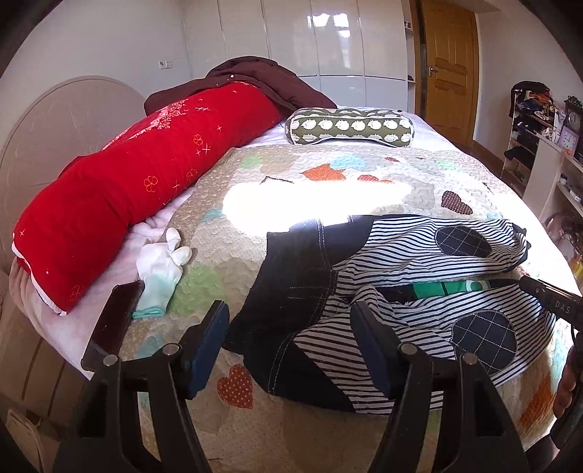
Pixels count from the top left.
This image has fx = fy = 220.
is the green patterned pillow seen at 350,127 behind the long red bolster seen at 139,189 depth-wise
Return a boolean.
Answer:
true
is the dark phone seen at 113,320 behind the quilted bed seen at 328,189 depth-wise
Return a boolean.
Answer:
false
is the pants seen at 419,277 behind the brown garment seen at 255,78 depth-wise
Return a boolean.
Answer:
false
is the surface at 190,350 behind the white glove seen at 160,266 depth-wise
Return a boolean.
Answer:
false
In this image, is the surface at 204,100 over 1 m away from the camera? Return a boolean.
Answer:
false
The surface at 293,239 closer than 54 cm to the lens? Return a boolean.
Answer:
true
